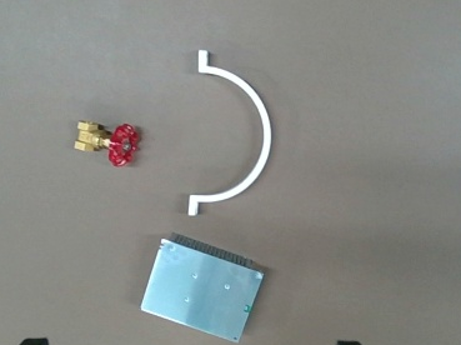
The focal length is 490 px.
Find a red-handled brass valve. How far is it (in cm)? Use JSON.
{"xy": [95, 138], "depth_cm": 58.5}
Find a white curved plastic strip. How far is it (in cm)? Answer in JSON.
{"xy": [206, 69], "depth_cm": 56.9}
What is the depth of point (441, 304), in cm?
61.6
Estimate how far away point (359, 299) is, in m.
0.621
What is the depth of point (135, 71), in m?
0.591
